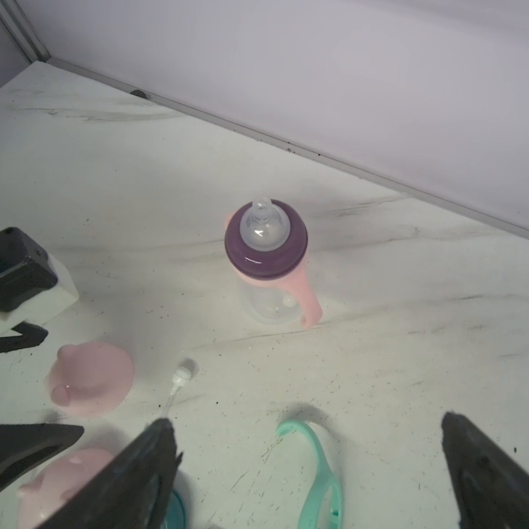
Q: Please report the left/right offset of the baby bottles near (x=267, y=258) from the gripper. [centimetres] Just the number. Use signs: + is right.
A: -3.2
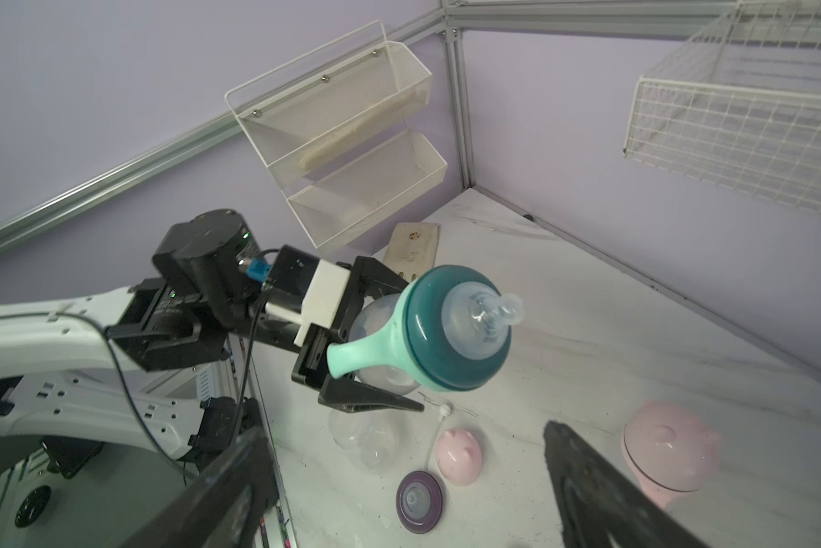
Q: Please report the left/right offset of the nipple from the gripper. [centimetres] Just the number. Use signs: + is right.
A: 4.6
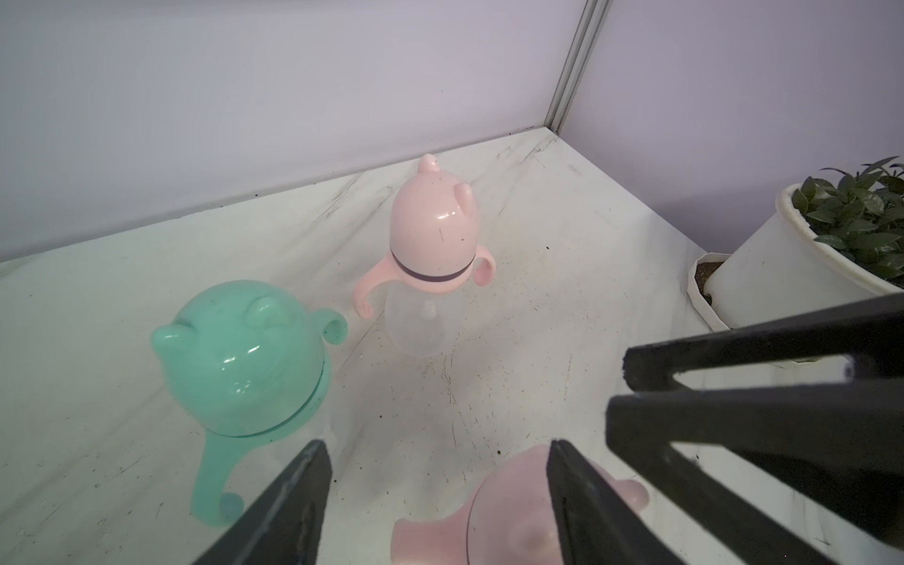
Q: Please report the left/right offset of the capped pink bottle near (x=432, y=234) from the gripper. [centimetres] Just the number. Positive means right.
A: -0.8
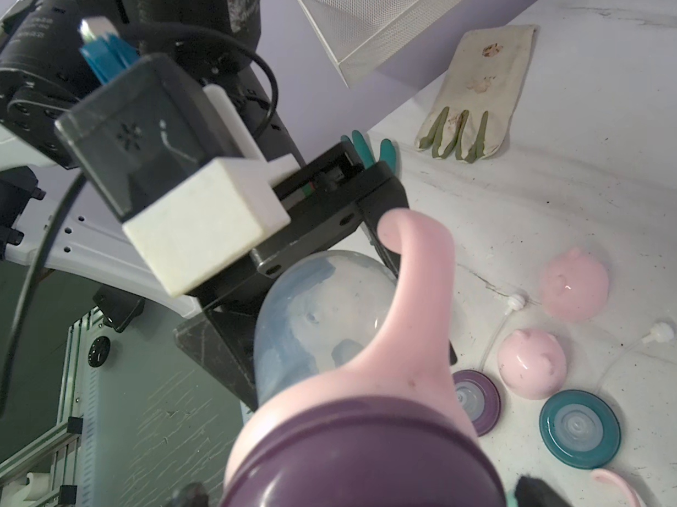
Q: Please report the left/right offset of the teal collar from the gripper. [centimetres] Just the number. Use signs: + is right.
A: 20.4
